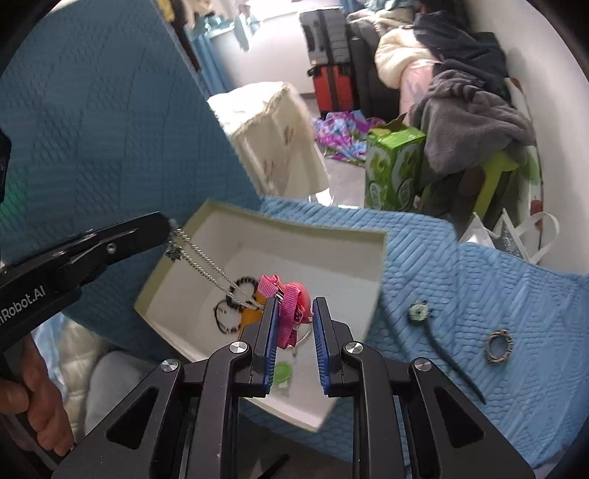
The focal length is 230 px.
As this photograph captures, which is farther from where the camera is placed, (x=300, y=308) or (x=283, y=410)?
(x=283, y=410)

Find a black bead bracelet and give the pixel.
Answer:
(236, 307)

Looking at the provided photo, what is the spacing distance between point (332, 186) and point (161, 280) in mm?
914

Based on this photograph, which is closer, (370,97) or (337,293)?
(337,293)

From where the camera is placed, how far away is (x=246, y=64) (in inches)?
64.50

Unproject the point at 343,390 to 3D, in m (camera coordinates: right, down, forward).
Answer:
(0.018, 0.051, 0.067)

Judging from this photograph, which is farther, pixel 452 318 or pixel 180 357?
pixel 180 357

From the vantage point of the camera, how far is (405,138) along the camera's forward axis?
1.893 feet

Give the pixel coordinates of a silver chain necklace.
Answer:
[211,277]

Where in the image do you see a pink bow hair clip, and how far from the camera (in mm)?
(285,310), 118 mm

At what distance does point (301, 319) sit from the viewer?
0.121 metres

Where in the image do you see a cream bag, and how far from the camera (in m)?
(272, 136), 0.515 m

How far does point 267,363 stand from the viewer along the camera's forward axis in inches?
2.98

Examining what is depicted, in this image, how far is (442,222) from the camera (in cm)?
30.7

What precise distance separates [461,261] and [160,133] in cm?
44.5

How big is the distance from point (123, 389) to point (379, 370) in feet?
0.819

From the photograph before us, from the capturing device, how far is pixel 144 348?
0.746ft

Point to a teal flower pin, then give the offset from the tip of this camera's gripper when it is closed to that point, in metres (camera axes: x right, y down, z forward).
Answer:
(418, 311), offset (0.151, 0.044, 0.105)

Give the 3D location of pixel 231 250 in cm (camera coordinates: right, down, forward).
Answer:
(-10.0, 0.9, 36.2)

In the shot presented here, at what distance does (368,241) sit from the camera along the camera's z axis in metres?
0.205

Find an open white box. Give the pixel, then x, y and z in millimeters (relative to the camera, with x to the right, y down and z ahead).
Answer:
(297, 255), at (7, 13, 299)

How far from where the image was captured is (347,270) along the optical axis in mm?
277

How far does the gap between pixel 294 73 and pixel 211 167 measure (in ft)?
6.573
